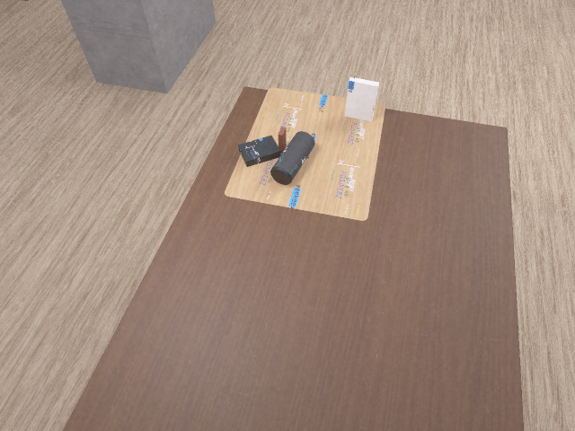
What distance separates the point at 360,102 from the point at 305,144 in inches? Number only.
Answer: 7.8
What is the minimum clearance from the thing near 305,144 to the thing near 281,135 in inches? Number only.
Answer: 0.5
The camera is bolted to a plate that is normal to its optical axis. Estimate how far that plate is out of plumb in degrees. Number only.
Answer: 53
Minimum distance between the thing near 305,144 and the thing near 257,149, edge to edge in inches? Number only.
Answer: 0.5
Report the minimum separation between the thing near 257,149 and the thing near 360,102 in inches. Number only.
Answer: 8.1
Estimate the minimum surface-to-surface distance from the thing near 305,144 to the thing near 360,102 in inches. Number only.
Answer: 5.8
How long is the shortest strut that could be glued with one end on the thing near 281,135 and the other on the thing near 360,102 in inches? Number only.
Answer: 7.2
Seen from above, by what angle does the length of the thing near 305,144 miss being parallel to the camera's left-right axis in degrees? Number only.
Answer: 64
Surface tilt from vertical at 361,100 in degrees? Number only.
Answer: 0
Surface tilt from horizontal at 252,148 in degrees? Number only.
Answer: 0
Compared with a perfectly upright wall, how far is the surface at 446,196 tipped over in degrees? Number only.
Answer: 90
